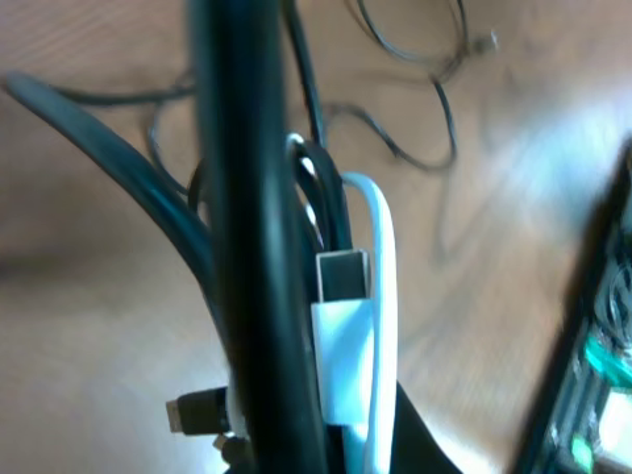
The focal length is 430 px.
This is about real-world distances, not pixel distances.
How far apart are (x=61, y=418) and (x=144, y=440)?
0.046 meters

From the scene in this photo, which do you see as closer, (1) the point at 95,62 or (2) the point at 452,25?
(1) the point at 95,62

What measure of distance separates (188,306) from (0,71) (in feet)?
0.596

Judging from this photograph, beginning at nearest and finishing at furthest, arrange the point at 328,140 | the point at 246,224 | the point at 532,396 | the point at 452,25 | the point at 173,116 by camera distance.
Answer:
the point at 246,224, the point at 173,116, the point at 328,140, the point at 532,396, the point at 452,25

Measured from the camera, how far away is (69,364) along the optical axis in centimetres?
25.0

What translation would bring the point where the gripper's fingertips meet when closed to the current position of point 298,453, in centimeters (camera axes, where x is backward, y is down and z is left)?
(3.4, -0.3, 0.9)

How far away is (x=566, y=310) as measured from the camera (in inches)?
16.86

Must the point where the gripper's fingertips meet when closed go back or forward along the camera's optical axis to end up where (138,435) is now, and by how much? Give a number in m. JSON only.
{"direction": "forward", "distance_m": 0.160}

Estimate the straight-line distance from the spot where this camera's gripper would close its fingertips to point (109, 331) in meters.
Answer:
0.212

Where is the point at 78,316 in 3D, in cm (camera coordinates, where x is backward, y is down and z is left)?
(-25.7, 4.6, 13.8)

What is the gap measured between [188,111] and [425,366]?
0.269 metres

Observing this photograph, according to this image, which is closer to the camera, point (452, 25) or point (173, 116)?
point (173, 116)

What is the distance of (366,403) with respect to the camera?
7.8 centimetres

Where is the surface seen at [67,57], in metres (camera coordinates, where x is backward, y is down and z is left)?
(-0.288, -0.117, 0.161)

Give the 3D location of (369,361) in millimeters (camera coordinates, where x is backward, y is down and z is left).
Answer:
(-80, 23, -10)

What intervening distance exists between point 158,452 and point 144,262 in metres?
0.114

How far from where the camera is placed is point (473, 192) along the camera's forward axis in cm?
41.1

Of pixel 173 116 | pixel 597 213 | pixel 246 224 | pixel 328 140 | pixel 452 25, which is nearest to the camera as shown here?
pixel 246 224

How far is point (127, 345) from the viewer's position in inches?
10.38

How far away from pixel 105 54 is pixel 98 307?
0.170 meters

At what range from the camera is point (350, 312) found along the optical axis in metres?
0.083

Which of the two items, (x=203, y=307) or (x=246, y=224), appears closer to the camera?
(x=246, y=224)

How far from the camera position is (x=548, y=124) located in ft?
1.600

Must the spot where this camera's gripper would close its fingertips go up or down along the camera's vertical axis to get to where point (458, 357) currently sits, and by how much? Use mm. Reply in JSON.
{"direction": "down", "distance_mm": 70}

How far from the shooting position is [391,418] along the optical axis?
0.224ft

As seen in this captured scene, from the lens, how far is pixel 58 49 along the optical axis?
0.287 meters

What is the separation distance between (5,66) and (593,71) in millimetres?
650
